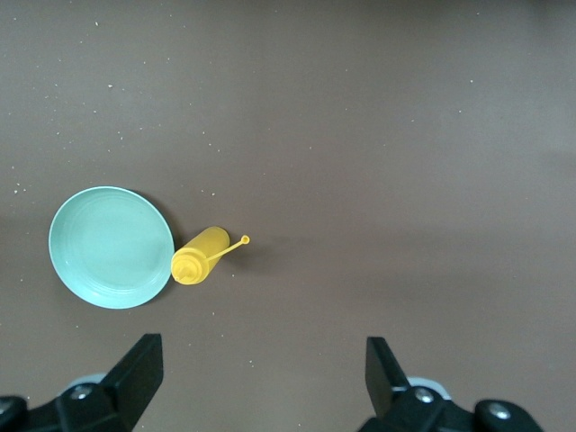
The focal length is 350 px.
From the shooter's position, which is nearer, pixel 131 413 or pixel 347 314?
pixel 131 413

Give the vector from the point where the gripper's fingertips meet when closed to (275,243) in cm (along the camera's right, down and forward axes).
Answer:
(-1.2, -1.8, 39.7)

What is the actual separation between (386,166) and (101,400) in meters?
0.499

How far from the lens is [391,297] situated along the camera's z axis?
1.880ft

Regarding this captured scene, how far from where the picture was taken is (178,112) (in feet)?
1.737

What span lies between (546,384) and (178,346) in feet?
2.089

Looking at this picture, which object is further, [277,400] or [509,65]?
[277,400]

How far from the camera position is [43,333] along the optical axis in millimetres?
597

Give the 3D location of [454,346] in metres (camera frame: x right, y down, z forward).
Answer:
(0.278, 0.220, 0.586)

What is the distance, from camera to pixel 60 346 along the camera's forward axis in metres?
0.600

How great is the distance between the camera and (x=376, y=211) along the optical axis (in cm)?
55.0

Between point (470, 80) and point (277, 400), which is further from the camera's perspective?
point (277, 400)

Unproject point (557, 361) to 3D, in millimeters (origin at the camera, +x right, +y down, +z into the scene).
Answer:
(454, 245, 587)

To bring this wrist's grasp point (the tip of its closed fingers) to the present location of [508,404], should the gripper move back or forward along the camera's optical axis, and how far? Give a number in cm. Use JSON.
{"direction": "back", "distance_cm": 6.6}

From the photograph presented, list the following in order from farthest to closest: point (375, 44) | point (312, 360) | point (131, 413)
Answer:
1. point (312, 360)
2. point (375, 44)
3. point (131, 413)

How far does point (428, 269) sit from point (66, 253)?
58.7cm

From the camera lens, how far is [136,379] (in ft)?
0.407

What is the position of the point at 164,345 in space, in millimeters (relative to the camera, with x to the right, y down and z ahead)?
(-217, 220, 596)

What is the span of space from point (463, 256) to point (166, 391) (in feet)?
1.835

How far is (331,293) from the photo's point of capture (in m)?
0.574

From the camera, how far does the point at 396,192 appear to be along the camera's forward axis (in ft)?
1.786

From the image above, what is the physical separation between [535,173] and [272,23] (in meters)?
0.461

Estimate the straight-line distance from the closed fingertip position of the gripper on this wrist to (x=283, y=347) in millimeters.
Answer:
458

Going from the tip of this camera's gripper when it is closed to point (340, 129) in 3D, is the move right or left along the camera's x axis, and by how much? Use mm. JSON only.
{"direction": "right", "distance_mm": 87}

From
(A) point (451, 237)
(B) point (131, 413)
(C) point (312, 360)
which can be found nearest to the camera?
(B) point (131, 413)

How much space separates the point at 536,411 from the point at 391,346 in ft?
0.933

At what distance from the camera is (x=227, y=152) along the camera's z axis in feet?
1.766
